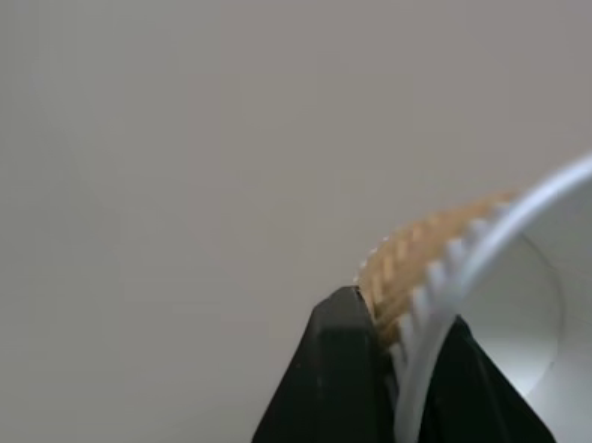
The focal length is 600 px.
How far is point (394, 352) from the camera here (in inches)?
2.67

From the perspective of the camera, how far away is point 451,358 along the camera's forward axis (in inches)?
2.59

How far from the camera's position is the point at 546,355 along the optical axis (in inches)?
5.04

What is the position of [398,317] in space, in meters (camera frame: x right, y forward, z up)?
(0.012, 0.070, -0.012)

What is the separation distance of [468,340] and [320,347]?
0.017 meters

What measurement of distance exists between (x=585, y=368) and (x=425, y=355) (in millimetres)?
77

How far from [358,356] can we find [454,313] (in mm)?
12

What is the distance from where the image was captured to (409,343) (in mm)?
67

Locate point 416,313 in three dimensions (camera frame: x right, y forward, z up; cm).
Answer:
(1.4, 6.8, -1.1)

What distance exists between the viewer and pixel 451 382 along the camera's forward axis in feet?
0.208

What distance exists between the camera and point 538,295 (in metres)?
0.127

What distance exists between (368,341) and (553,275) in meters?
0.074

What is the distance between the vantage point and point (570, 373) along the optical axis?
0.125m

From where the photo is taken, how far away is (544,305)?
0.127 m

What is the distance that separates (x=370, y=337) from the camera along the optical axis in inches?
2.74

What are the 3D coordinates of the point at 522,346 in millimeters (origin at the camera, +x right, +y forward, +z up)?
(49, 128, -27)
